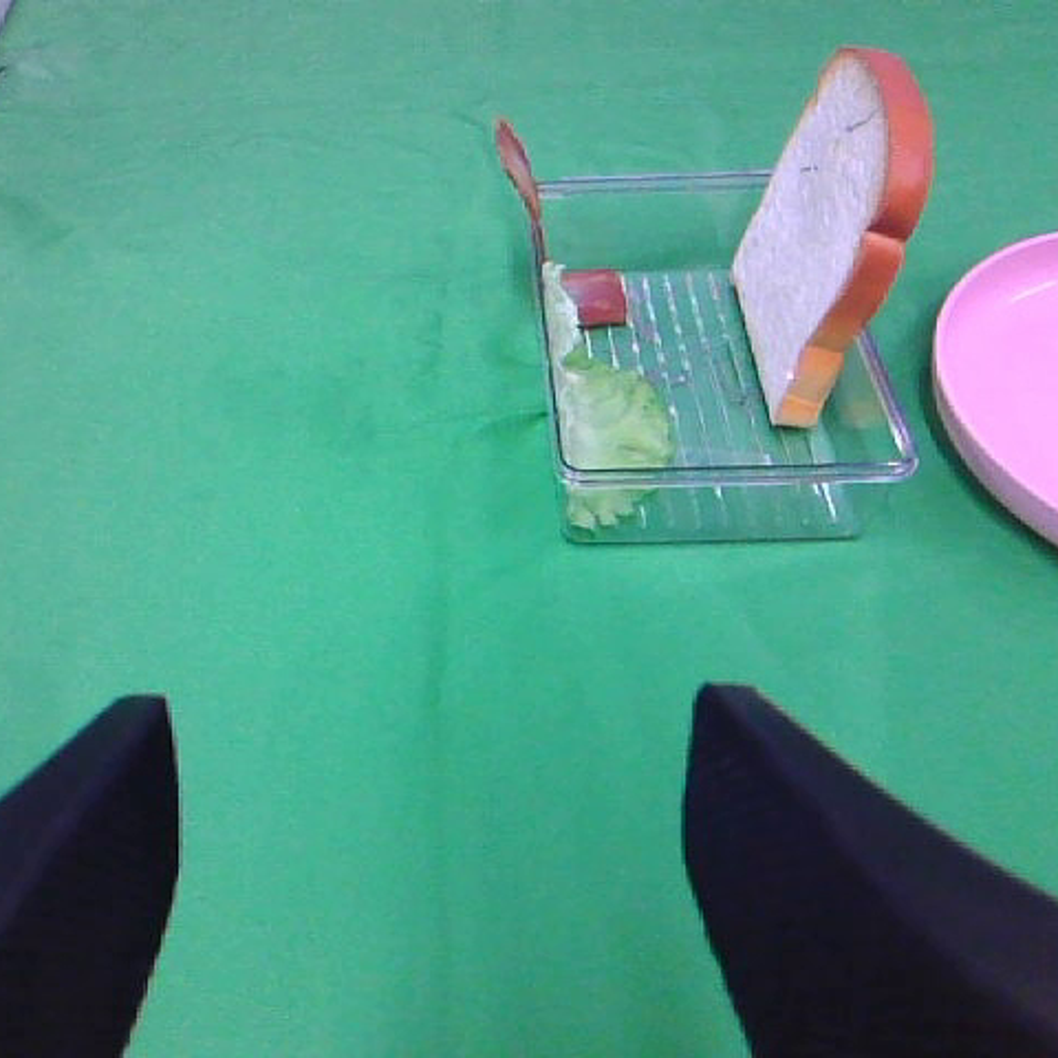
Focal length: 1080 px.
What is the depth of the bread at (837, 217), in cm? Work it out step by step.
True span ≈ 14.0 cm
Edge pixels: (761, 382), (907, 67)
Apparent span = √((907 - 761)² + (382 - 67)²) = 347 px
Depth = focal length · true span / apparent span = 1080 · 14.0 / 347 = 43.6 cm
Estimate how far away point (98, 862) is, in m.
0.10
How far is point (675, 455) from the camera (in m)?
0.47
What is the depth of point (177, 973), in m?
0.34
